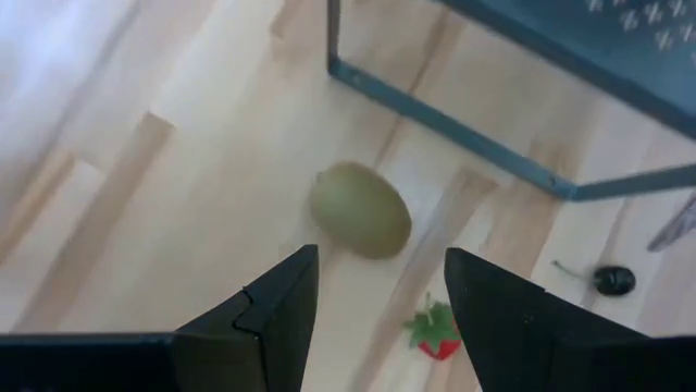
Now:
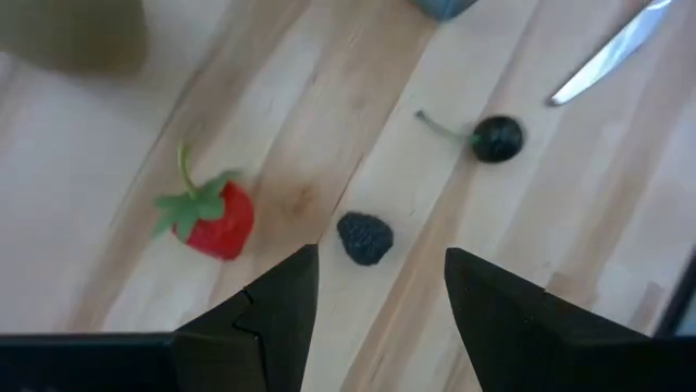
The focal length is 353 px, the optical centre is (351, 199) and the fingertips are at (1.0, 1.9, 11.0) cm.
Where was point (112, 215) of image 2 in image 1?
[375, 330]
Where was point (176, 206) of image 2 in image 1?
[423, 330]
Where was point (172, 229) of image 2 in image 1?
[420, 344]
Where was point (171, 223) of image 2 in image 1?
[418, 340]
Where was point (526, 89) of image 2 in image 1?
[630, 242]
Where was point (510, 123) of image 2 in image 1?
[623, 270]
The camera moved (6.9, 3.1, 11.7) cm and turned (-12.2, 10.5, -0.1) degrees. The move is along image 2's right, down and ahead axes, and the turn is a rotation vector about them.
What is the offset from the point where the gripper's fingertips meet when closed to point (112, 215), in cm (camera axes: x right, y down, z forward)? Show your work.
Match in image 1: (375, 330)
Lens distortion: small
With the camera's turn undone = (375, 330) rotated by (12.2, -10.5, 0.1) degrees = (310, 250)
Parallax in x = 310 − 112 = 198 px
Pixels from centre = 310 − 351 = -41 px
Depth = (focal length × move right − pixels from centre × move ahead) / parallax = (353 × 6.9 − (-41) × 11.7) / 198 = (2435.7 − (-479.7)) / 198 = 2915.4 / 198 = 14.7 cm
Right of the camera ≈ -10.1 cm
Down from the camera ≈ 0.7 cm
Offset = (right, down, depth) − fingertips = (-10.1, 0.7, 14.7) − (1.0, 1.9, 11.0) = (-11.1, -1.2, 3.7) cm
Between the fingers? no
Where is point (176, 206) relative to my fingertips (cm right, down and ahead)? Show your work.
Match in image 1: (423, 330)
Lens distortion: small
With the camera's turn undone = (423, 330) rotated by (12.2, -10.5, 0.1) degrees = (355, 248)
Parallax in x = 355 − 176 = 179 px
Pixels from centre = 355 − 351 = 4 px
Depth = (focal length × move right − pixels from centre × move ahead) / parallax = (353 × 6.9 − 4 × 11.7) / 179 = (2435.7 − 46.8) / 179 = 2388.9 / 179 = 13.3 cm
Right of the camera = (x − centre x) × depth / focal length = (176 − 351) × 13.3 / 353 = -6.6 cm
Down from the camera = (y − centre y) × depth / focal length = (206 − 199) × 13.3 / 353 = 0.3 cm
Offset = (right, down, depth) − fingertips = (-6.6, 0.3, 13.3) − (1.0, 1.9, 11.0) = (-7.6, -1.6, 2.3) cm
Between the fingers? no
